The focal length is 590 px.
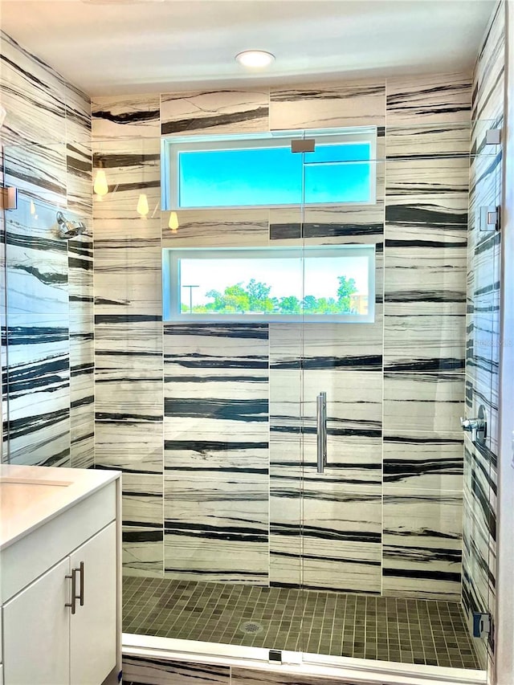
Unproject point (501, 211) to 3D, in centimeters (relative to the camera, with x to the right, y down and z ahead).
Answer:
(82, -44, 197)

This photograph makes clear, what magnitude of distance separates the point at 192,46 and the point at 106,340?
1.24 metres

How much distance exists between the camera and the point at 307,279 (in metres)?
2.22

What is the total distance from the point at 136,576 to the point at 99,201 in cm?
158

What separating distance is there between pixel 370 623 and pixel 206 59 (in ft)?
7.64

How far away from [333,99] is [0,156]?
4.71 ft

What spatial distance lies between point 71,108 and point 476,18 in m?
1.72

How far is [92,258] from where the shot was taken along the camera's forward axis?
2.47 metres

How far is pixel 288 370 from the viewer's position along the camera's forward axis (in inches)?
91.8

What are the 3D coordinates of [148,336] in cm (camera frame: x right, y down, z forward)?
(-45, -3, 245)

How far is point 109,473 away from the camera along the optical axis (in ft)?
6.43

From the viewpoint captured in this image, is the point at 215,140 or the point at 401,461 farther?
the point at 215,140

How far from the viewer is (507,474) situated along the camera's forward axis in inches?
76.1

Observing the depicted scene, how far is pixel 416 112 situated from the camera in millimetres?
2566

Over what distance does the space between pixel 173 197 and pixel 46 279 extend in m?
0.62

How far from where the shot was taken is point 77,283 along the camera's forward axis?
2471 mm

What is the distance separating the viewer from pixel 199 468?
2.46 m

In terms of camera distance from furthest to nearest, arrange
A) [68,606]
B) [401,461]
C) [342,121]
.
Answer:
1. [342,121]
2. [401,461]
3. [68,606]

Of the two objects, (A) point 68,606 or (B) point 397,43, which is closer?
(A) point 68,606

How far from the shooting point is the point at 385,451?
2.18m

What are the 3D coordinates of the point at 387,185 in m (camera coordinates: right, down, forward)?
(0.47, -0.56, 2.11)

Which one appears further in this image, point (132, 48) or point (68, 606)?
point (132, 48)

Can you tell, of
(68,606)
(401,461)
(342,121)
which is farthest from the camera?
(342,121)
